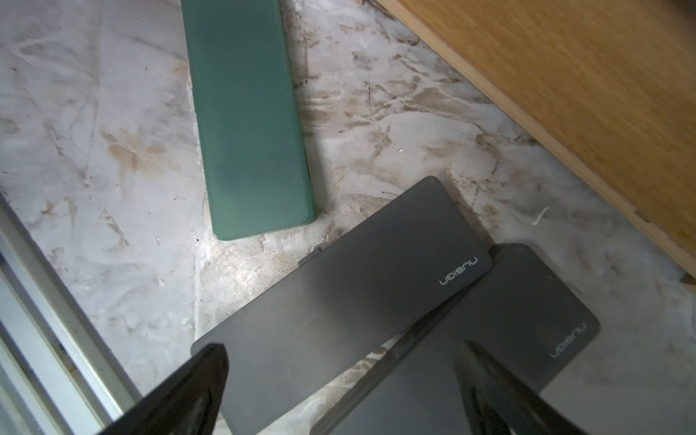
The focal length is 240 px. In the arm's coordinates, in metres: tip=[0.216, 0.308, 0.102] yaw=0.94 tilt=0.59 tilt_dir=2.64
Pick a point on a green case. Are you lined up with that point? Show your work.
Green case: pixel (250, 133)
Spot straight below the gripper: (352, 313)
Error right in the picture ≈ -0.073 m
Error up in the picture ≈ 0.113 m
Picture right, in the arm's axes = (cos(yaw), sin(yaw)) = (cos(0.94), sin(0.94)) = (0.590, 0.808)
Picture up, in the arm's axes = (-sin(yaw), cos(yaw)) = (-0.808, 0.590)
Move = error right * picture right + error up * picture up = -0.073 * (0.590, 0.808) + 0.113 * (-0.808, 0.590) = (-0.134, 0.008) m
Target = tip + move = (0.216, 0.308) + (-0.134, 0.008) = (0.082, 0.316) m
Length of the move = sqrt((-0.134)^2 + 0.008^2) = 0.134 m
Lined up (within 0.02 m)? 0.134 >= 0.02, so no
